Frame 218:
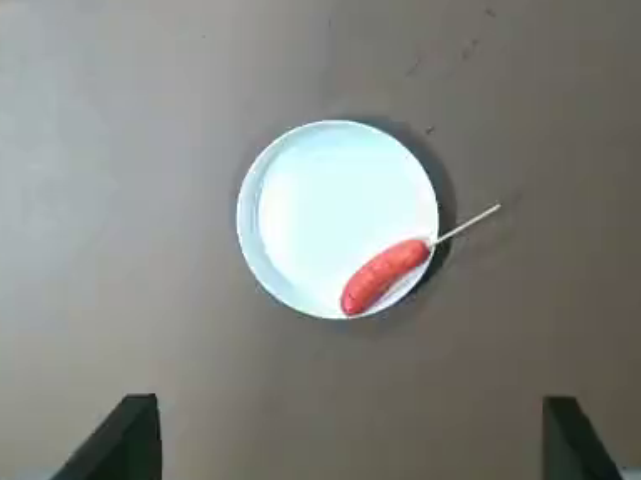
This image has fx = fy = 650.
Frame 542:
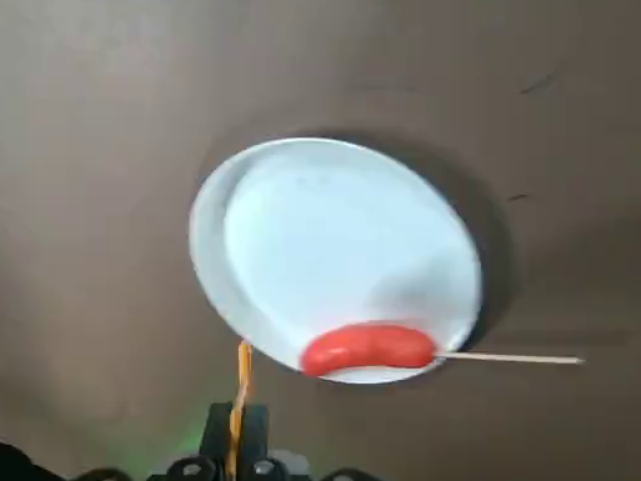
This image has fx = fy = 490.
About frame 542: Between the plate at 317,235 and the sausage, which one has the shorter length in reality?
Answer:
the sausage
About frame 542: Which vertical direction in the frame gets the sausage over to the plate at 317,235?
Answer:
up
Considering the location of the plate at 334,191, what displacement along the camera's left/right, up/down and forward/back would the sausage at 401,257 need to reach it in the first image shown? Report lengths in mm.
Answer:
left: 61 millimeters, up: 59 millimeters, forward: 18 millimeters
